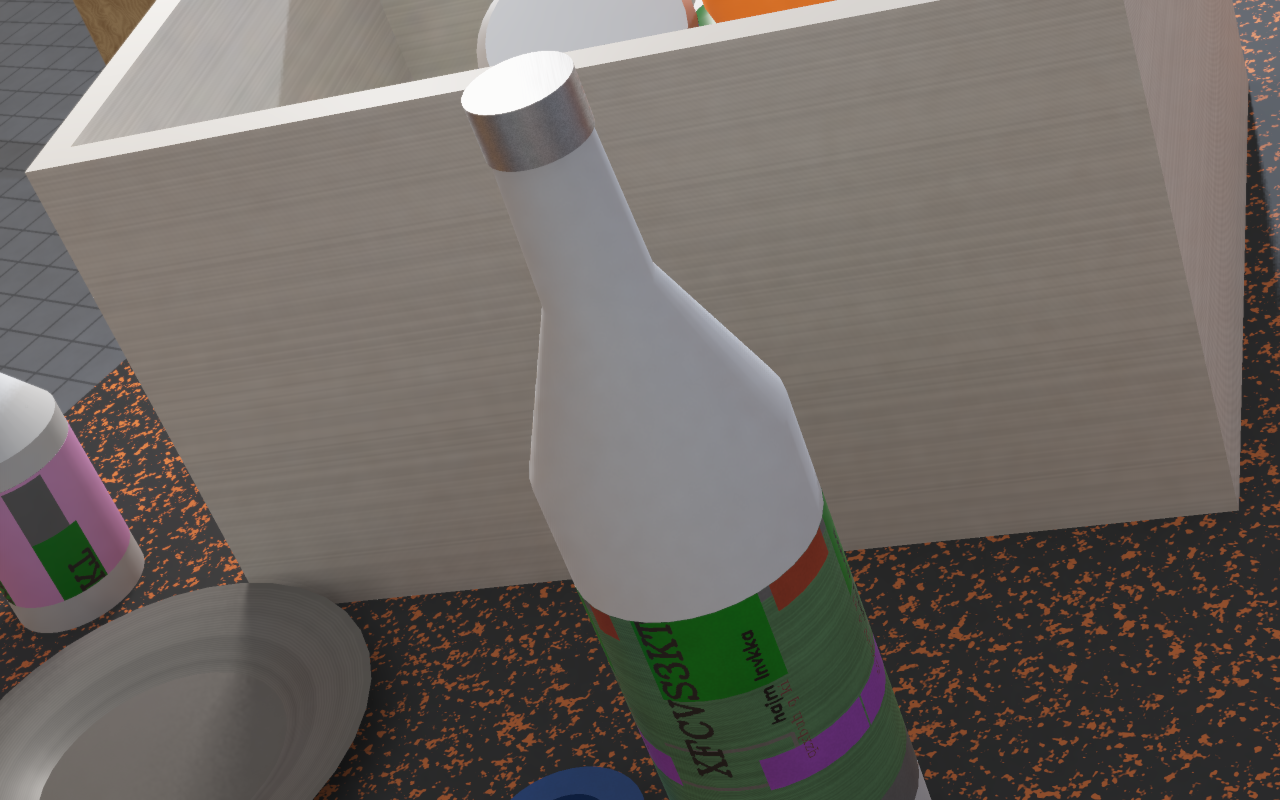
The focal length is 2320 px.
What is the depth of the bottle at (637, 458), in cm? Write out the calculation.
Real size ≈ 7.4 cm
Endpoints: (535, 495), (790, 404)
Apparent size = √((790 - 535)² + (495 - 404)²) = 271 px
Depth = focal length × real size / apparent size = 2320 × 7.4 / 271 = 63.4 cm
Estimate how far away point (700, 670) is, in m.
0.65
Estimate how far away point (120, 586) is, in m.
1.01
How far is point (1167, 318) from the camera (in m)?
0.78
